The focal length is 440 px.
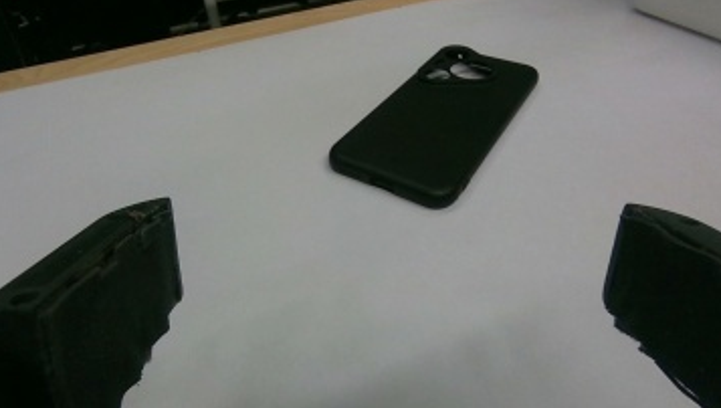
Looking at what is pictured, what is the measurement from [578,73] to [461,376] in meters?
0.262

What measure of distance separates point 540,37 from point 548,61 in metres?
0.046

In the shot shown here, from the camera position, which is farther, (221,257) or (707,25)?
(707,25)

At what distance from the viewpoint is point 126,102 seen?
0.317 meters

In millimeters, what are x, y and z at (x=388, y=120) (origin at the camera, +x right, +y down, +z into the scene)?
(17, -51, 269)

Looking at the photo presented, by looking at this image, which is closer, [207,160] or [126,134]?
[207,160]

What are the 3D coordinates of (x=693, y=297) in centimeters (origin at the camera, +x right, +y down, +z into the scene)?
(5.5, 1.6, 7.3)

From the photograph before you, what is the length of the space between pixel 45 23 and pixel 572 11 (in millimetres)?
1783

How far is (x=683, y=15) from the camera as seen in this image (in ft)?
1.226

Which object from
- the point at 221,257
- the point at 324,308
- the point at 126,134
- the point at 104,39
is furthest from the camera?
the point at 104,39

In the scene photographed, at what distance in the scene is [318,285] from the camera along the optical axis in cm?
19.4

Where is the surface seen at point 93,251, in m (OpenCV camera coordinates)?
(-0.042, 0.007, 0.067)

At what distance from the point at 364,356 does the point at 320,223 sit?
0.075m

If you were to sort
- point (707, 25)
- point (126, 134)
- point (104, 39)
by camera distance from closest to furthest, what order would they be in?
point (126, 134) < point (707, 25) < point (104, 39)

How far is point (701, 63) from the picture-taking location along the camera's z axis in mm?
335

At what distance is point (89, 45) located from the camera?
1705mm

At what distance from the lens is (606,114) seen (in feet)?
0.945

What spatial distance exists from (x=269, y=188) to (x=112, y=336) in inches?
6.97

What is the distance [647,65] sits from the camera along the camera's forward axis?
13.21 inches

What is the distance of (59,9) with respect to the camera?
1.612m

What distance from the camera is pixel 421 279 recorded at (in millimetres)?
195

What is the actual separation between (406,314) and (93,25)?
1.909m

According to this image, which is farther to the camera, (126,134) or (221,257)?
(126,134)
